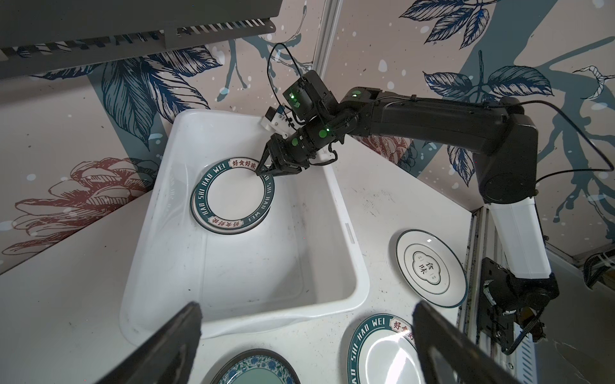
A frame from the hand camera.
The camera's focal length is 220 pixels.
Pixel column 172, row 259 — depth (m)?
approx. 0.373m
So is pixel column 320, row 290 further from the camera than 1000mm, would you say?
nope
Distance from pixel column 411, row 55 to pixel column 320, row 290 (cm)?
approx. 64.5cm
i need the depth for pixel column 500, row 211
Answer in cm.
approx. 34.0cm
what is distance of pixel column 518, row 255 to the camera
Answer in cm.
approx. 38.5cm
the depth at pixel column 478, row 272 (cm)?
approx. 55.4cm
